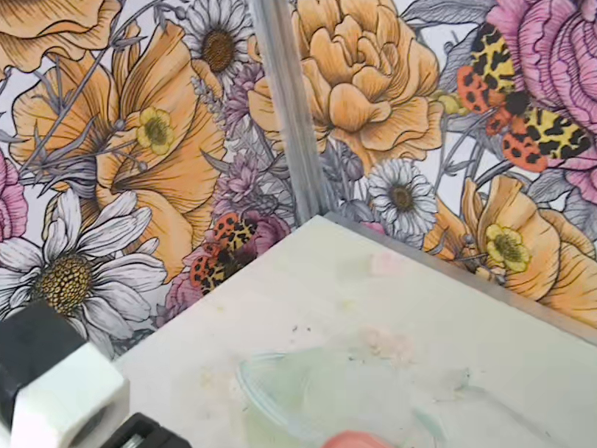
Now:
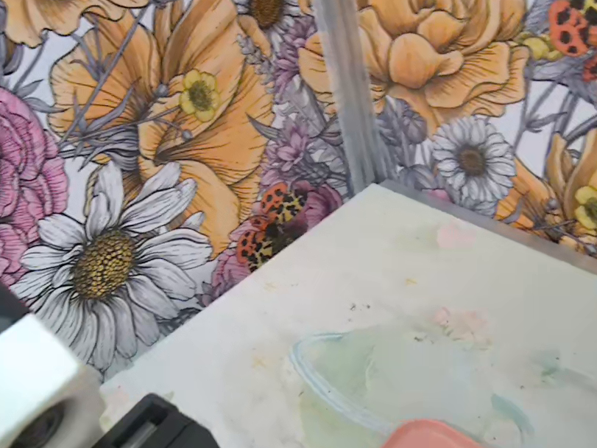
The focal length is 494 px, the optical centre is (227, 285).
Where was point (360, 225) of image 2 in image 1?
[304, 253]
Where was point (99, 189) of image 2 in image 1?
[57, 215]
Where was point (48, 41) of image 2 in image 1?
[11, 77]
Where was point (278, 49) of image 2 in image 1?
[229, 90]
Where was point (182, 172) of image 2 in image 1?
[138, 200]
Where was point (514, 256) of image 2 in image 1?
[437, 284]
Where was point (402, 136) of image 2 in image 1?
[342, 173]
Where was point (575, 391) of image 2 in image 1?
[481, 405]
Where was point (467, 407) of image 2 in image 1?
[390, 419]
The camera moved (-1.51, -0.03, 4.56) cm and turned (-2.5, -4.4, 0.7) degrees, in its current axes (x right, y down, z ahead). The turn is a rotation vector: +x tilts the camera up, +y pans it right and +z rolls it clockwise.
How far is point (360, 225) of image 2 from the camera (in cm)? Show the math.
Match in image 1: (304, 253)
Lens distortion: small
Corrected for the turn = (304, 253) rotated by (2.5, 4.4, -0.7) degrees = (343, 229)
Parallax in x = 343 − 360 = -17 px
Pixels from centre = 343 − 227 = 116 px
Depth = (focal length × move right − pixels from centre × move ahead) / parallax = (494 × (-1.51) − 116 × 4.56) / (-17) = (-745.94 − 528.96) / (-17) = -1274.9 / (-17) = 75.0 cm
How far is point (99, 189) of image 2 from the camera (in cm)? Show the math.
Match in image 1: (57, 215)
Lens distortion: small, but non-square pixels can throw off triangulation
Estimated depth ≈ 65.8 cm
